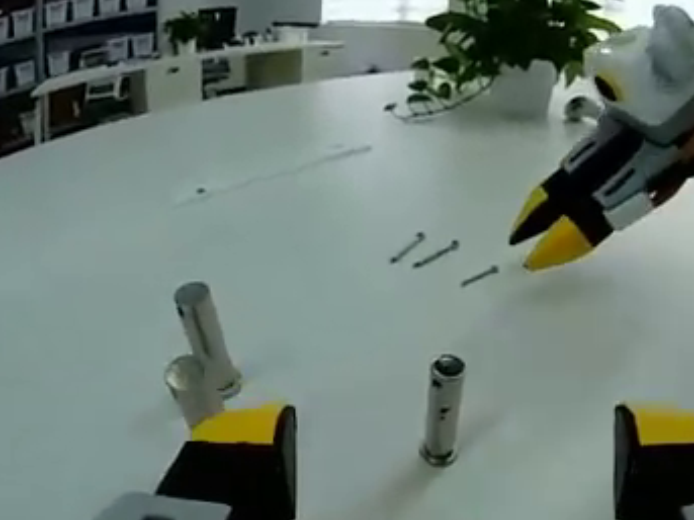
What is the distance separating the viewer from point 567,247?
259 millimetres

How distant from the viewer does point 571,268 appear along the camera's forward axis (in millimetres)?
319

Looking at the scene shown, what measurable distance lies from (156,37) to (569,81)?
4881mm

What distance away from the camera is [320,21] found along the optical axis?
3.893 m

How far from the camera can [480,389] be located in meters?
0.224

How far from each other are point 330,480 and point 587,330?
193mm

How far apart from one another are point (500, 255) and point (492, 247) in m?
0.013

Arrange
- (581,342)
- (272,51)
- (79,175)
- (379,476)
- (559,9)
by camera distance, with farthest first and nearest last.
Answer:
(272,51) → (559,9) → (79,175) → (581,342) → (379,476)

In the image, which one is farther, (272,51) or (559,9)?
(272,51)

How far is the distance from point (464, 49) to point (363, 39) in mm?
3130

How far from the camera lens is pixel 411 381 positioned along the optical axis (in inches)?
9.21

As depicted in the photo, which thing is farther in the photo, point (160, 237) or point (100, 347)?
point (160, 237)

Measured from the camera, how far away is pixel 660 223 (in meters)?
0.381

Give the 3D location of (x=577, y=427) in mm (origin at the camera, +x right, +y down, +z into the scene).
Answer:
(116, 93, 190)

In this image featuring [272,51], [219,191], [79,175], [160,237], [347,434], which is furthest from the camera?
[272,51]

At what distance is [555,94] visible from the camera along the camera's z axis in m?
1.105

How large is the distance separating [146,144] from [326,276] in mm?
531

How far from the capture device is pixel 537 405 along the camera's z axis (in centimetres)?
20.8

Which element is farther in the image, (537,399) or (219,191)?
(219,191)

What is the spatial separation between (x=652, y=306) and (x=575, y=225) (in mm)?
101

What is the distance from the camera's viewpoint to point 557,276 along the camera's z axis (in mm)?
311

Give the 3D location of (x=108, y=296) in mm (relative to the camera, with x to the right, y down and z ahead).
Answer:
(-198, 33, 311)

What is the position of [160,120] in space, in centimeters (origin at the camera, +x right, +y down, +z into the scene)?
(-42.2, -28.6, 84.2)
